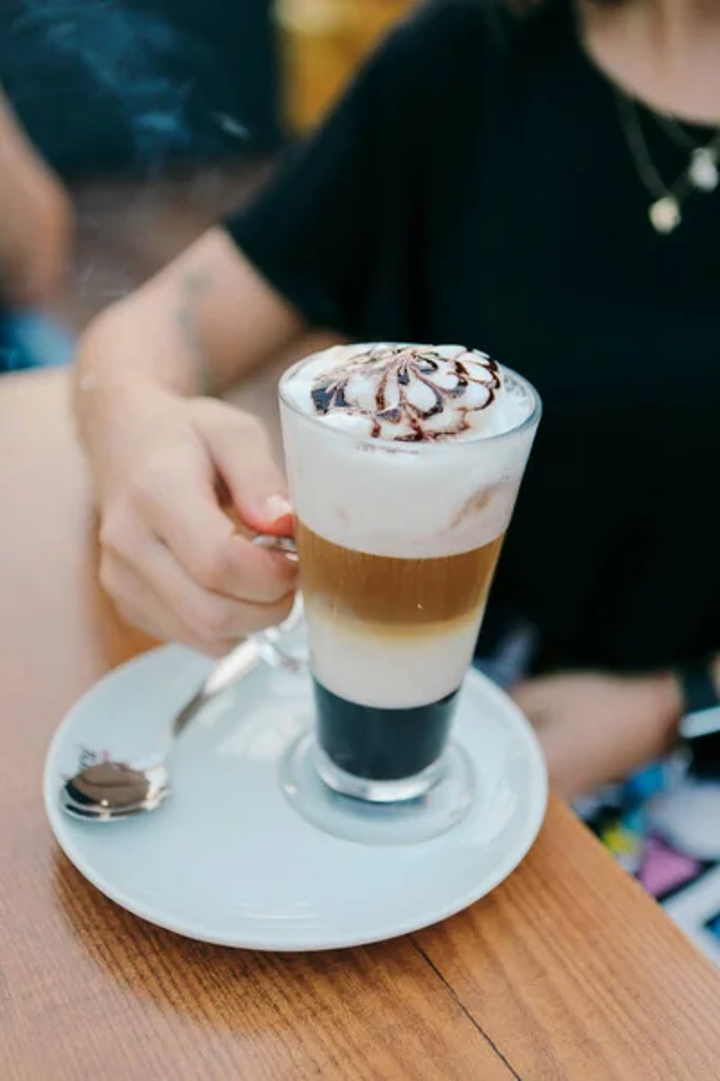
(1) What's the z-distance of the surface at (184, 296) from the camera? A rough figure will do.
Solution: 72 centimeters
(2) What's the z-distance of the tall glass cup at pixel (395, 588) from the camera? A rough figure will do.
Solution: 49 centimeters
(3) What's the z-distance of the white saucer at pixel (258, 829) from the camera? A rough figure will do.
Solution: 50 centimeters
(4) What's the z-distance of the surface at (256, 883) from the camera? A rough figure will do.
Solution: 48 centimeters
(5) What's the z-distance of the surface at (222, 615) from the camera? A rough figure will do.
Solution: 53 centimeters
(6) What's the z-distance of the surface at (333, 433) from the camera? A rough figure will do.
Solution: 46 centimeters
